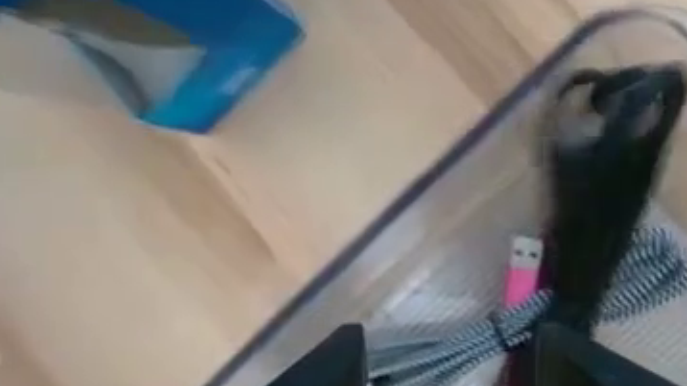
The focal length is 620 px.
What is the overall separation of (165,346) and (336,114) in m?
0.133

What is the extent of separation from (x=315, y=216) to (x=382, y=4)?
3.71 inches

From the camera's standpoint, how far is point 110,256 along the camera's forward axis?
0.300 meters

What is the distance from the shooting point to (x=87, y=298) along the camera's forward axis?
0.303 meters

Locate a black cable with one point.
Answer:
(605, 150)

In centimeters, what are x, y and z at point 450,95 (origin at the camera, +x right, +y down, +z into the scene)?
(4.5, -4.1, 26.2)

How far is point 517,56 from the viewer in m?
0.256

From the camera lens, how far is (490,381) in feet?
0.840

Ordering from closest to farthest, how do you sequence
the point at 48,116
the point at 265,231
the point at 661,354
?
1. the point at 661,354
2. the point at 265,231
3. the point at 48,116

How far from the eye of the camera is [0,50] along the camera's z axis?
0.549 feet

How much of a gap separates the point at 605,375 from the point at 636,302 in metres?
0.184

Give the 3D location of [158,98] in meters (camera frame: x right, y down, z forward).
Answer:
(-0.067, -0.034, 0.240)

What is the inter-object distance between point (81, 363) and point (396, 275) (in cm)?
15.8

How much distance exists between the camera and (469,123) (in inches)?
10.24

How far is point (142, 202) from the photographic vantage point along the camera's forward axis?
29.6cm

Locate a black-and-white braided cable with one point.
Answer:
[638, 275]

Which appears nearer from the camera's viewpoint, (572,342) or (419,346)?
(572,342)

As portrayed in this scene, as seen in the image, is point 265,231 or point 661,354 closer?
point 661,354

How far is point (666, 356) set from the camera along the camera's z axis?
239mm
